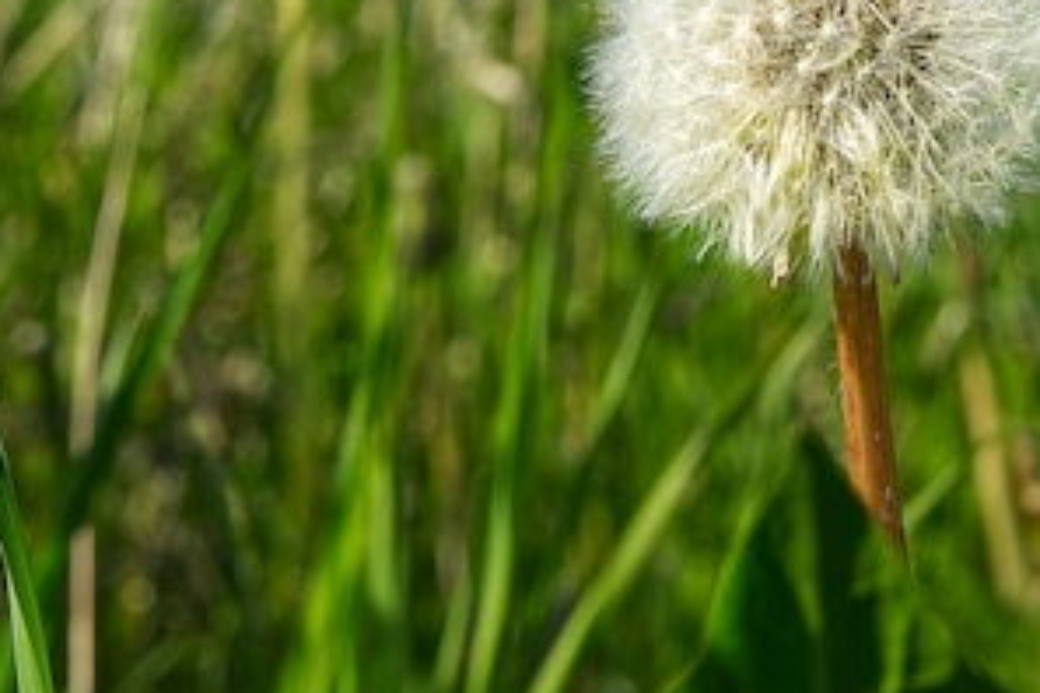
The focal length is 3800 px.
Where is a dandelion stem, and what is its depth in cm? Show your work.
Position in the image: (866, 393)
Opposite edges: (849, 243), (901, 558)
Apparent size = √((901 - 849)² + (558 - 243)²) = 319 px
True size ≈ 2.9 cm
Depth = focal length · true size / apparent size = 3800 · 2.9 / 319 = 34.5 cm
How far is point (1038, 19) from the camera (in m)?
0.39
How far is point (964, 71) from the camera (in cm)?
38.9
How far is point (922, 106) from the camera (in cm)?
38.7
